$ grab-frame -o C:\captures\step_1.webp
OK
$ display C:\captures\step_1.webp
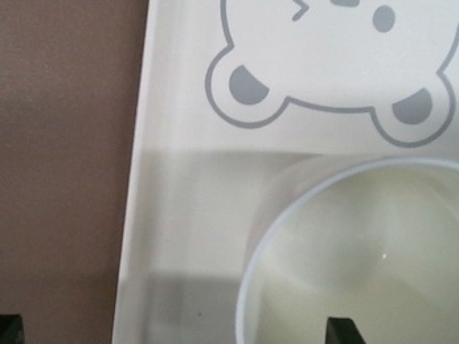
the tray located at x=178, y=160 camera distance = 193mm.
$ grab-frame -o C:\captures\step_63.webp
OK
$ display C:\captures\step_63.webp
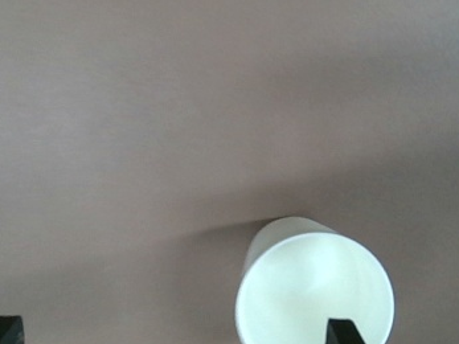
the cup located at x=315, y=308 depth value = 326mm.
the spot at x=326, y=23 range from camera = 314mm.
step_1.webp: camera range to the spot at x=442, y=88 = 195mm.
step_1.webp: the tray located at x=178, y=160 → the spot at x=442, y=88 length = 103mm.
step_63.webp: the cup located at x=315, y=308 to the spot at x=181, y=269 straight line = 88mm.
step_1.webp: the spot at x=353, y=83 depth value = 193mm.
